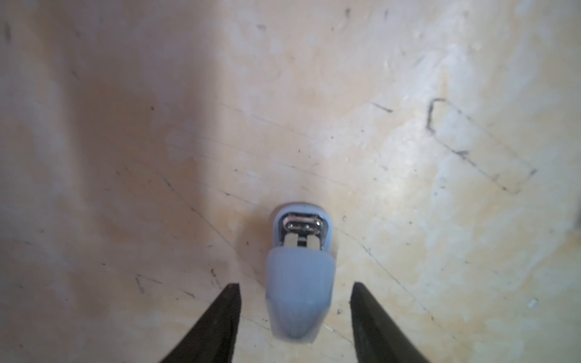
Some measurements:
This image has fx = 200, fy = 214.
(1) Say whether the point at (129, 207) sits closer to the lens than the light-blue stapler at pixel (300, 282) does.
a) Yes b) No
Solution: b) No
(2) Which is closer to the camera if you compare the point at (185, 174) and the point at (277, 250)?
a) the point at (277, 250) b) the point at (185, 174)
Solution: a) the point at (277, 250)
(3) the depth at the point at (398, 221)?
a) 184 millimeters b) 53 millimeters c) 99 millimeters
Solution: c) 99 millimeters
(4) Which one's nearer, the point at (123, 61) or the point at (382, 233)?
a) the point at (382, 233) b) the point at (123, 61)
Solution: b) the point at (123, 61)
